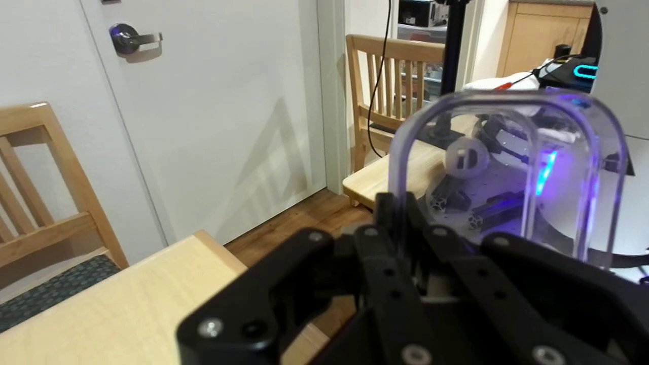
estimated depth of the spot at pixel [214, 103]: 1440 mm
farther from camera (the spot at pixel [205, 100] vs the spot at pixel [331, 270]): the spot at pixel [205, 100]
the spot at pixel [69, 213] range from camera: 1076 mm
the spot at pixel [71, 313] depth estimate: 494 mm
